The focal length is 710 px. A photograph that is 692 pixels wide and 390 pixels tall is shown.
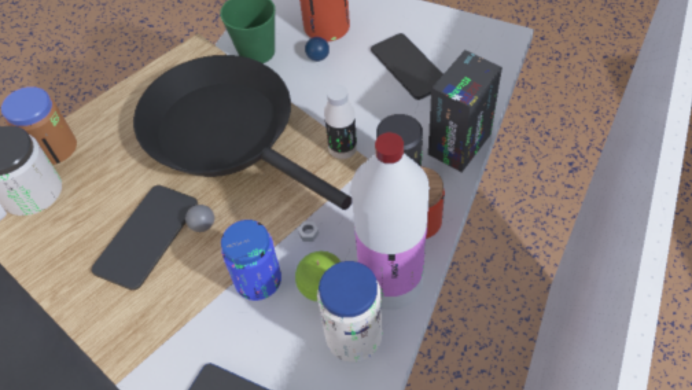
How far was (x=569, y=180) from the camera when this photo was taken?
217.8 cm

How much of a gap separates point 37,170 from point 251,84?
1.139ft

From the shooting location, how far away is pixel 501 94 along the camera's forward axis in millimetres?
1181

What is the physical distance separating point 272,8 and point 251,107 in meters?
0.17

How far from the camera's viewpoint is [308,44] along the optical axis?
1.22 m

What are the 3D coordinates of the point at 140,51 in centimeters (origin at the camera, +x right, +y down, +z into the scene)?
(-71.6, -50.8, 259.0)

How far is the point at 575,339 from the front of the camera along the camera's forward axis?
904 mm

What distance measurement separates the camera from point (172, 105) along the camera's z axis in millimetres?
1199

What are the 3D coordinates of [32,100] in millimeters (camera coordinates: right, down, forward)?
(-445, -136, 1074)

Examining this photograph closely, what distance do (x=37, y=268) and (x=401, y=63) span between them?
0.64 metres

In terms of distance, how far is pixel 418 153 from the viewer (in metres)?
1.00

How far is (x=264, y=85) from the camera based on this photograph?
119.4 centimetres

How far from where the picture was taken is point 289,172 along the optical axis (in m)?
1.05

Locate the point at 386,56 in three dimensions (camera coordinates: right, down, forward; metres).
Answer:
(0.071, -0.240, 1.231)

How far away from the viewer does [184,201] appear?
1.09m
